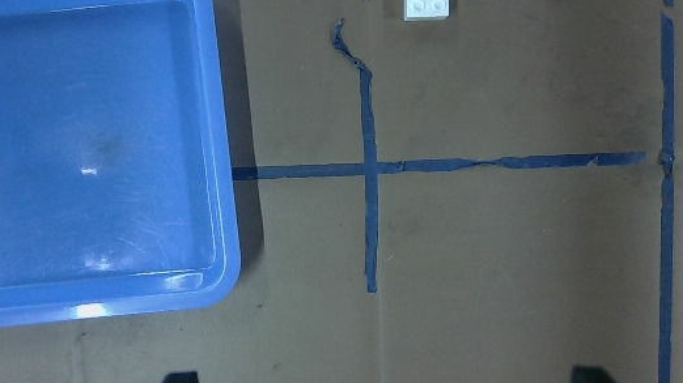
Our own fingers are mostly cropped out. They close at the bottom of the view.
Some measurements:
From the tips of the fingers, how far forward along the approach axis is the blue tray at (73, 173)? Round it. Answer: 33 cm.
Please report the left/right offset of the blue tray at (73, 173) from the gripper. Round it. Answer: Left by 22 cm.
